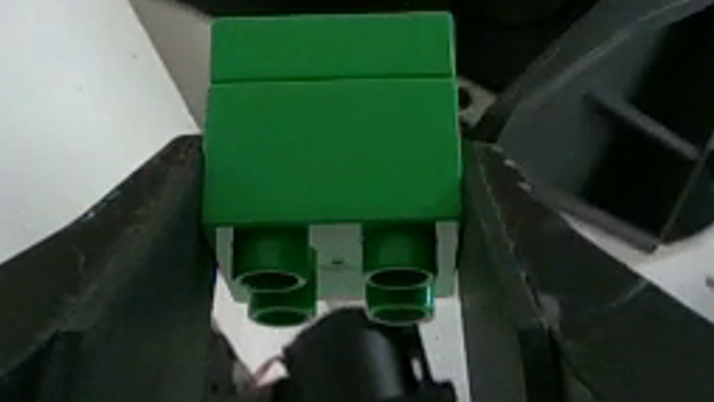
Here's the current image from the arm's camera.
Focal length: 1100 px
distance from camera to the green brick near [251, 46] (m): 0.142
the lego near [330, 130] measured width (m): 0.031
